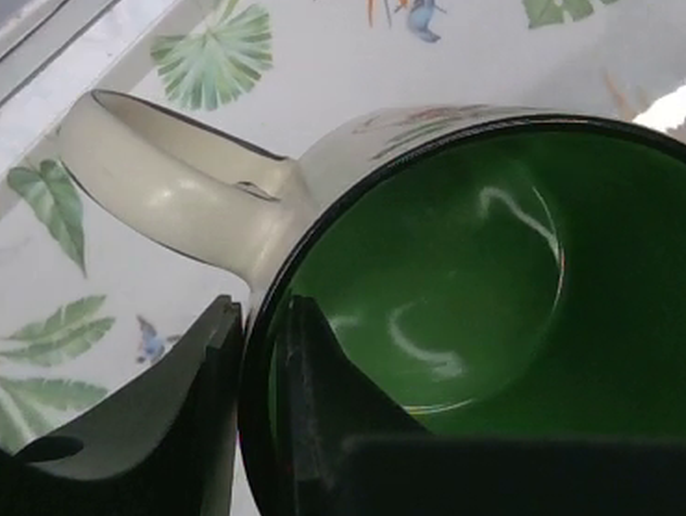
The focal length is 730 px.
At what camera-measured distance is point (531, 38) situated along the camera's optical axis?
1.182ft

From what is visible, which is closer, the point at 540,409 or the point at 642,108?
the point at 540,409

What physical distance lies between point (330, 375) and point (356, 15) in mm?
312

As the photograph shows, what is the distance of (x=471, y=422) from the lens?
203 millimetres

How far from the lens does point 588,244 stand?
0.640ft

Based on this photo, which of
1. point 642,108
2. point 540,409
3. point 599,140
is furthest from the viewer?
point 642,108

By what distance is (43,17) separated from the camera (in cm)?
42.8

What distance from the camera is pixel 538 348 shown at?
0.686 feet

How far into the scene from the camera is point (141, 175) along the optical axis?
5.29 inches

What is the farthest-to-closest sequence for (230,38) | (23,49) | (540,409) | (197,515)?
(23,49), (230,38), (540,409), (197,515)

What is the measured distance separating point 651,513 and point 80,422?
0.07m

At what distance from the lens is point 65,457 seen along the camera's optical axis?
69 millimetres

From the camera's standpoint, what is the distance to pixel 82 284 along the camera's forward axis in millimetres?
404

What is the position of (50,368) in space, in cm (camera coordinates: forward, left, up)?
(40.7, 16.6, -6.3)

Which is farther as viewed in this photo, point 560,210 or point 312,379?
point 560,210

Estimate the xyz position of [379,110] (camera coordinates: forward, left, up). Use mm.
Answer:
(371, -18, 76)

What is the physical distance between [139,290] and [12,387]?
9.9 cm

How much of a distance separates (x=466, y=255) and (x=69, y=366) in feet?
0.91

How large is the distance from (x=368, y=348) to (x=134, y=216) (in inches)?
3.61

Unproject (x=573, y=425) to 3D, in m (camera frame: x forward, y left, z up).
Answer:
(0.185, -0.057, -0.041)

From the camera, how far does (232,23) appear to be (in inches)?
15.38

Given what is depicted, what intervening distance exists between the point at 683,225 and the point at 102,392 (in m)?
0.33

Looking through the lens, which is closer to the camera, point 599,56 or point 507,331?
point 507,331
